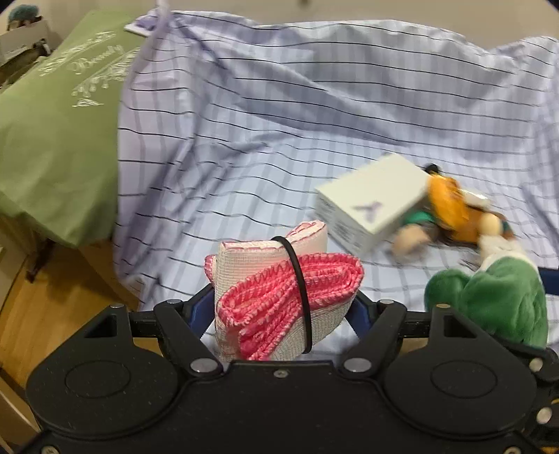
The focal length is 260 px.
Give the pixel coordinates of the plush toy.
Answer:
(495, 300)

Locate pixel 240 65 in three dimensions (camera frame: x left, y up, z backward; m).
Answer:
(0.078, 0.306, -0.419)

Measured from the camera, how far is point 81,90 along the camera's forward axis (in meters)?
0.231

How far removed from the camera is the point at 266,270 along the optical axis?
101 millimetres

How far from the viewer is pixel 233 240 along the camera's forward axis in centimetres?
33.1

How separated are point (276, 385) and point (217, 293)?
0.176 feet

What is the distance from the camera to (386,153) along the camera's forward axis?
0.479 metres

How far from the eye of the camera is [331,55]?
0.403 metres

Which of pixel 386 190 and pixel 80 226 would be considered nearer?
pixel 80 226

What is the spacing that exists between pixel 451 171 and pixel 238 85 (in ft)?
1.504

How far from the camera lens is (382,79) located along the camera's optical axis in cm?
42.2

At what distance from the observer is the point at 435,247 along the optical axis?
12.62 inches

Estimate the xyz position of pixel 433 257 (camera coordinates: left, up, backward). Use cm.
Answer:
(-20.3, -4.0, -30.7)

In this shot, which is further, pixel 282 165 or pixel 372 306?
pixel 282 165

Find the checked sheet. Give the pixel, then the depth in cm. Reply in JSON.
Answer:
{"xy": [279, 139], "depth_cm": 49.9}

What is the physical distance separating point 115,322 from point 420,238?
11.85 inches

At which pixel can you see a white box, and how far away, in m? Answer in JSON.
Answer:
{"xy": [374, 202], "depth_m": 0.303}

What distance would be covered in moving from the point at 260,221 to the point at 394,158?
23.3 centimetres

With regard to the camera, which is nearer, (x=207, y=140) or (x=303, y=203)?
(x=303, y=203)

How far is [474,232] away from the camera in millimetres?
292
